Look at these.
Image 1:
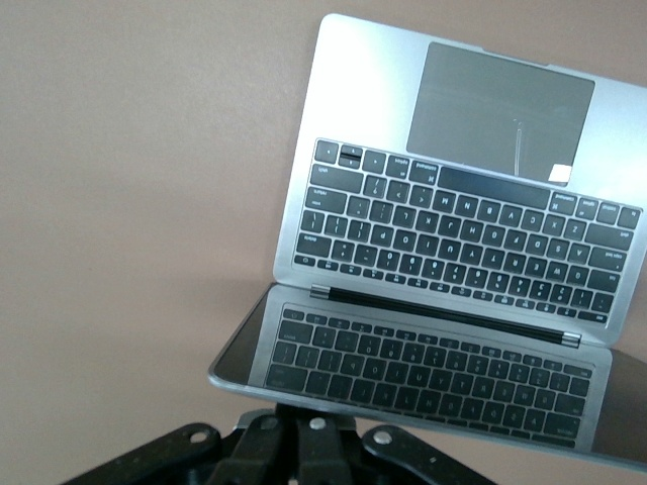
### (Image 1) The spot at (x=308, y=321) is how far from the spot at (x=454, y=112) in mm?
195 mm

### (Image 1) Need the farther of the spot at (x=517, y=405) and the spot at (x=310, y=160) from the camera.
the spot at (x=310, y=160)

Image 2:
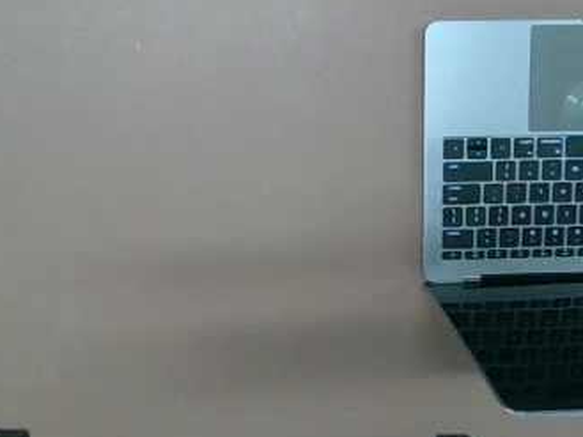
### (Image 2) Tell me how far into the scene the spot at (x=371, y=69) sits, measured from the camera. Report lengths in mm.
542 mm

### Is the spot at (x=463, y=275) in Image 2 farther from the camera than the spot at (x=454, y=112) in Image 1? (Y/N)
Y

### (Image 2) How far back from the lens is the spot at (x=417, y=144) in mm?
554 mm

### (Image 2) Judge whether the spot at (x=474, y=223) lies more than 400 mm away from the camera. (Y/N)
Y

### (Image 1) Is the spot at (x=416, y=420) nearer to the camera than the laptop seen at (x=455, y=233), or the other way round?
the spot at (x=416, y=420)

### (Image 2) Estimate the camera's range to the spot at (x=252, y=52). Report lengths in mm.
534 mm

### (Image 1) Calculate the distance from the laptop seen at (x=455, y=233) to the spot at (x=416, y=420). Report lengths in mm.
179 mm

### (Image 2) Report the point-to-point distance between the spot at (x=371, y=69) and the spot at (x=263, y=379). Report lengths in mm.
271 mm

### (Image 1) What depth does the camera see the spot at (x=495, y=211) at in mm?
315 mm

